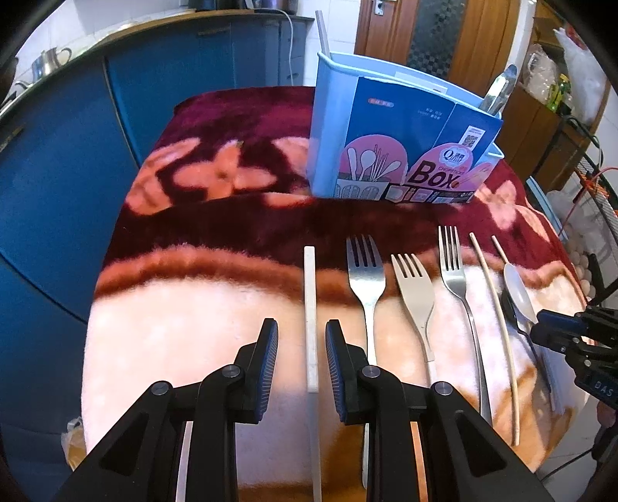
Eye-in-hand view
Please report the distance between the lens and point (x=193, y=127). Use m. Return JSON.
Answer: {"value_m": 0.257}
Please report the distance between the lens and point (x=244, y=274). Use m. Return JSON.
Answer: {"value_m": 0.149}
Please report the distance between the lens and point (x=209, y=163). Use m. Return JSON.
Answer: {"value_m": 0.216}
Please report the distance between the lens and point (x=131, y=271). Use m. Return JSON.
Answer: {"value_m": 0.145}
Please report the distance between the lens and point (x=401, y=74). Use m. Return JSON.
Answer: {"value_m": 0.142}
